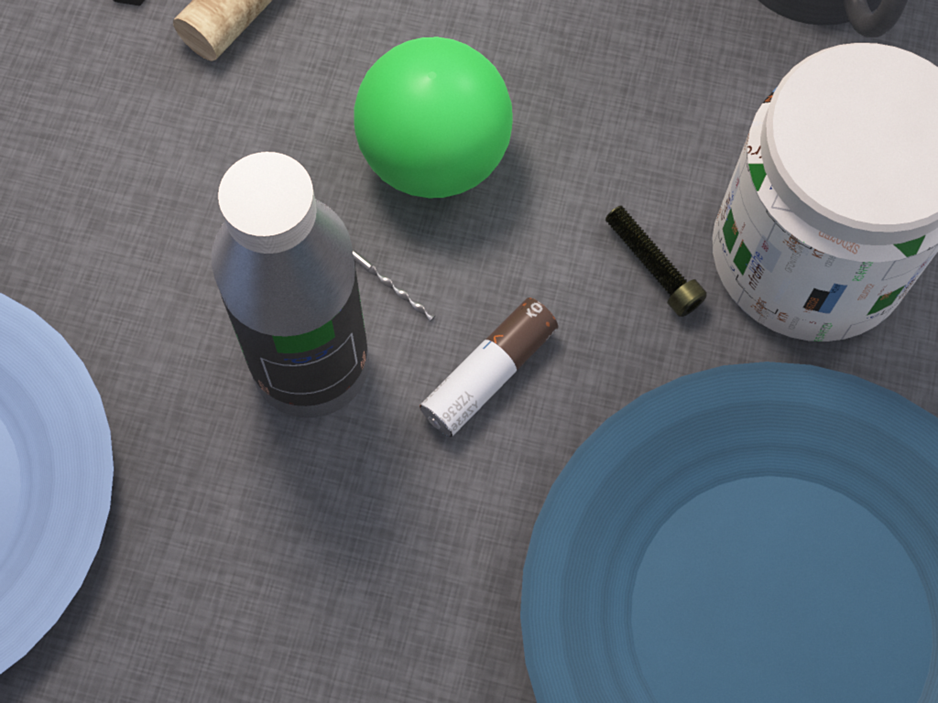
Prompt: Less than 10 in from the camera: is that where the jar near (834, 194) is? Return a boolean.
Response: false

Prompt: Of the two, pixel (362, 598) and pixel (202, 69), which one is farther back? Use a full sentence.
Response: As for pixel (362, 598) and pixel (202, 69), the farther away is pixel (202, 69).

Prompt: From where this photo was taken, how far away is the bolt near (657, 264)? No need to be exact. Use a full sentence.
Response: The camera is separated from the bolt near (657, 264) by 24 in.

Prompt: Tell me the distance from the camera to the battery near (489, 366). No need to be exact. Use a full sentence.
Response: In this image, the depth of the battery near (489, 366) is roughly 23 in.

Prompt: distance the battery near (489, 366) and pixel (254, 1)
No need to be exact. Use a full sentence.
Response: The segment joining the battery near (489, 366) and pixel (254, 1) has a length of 8 in.

Prompt: How far is the jar near (834, 194) away from the bolt near (657, 264)? No need to be exact. Use a full sentence.
Response: The jar near (834, 194) and the bolt near (657, 264) sit about 4 in from each other.

Prompt: How much distance separates the camera from pixel (254, 1)? No need to be exact. Use a full sentence.
Response: The depth of pixel (254, 1) is 25 in.

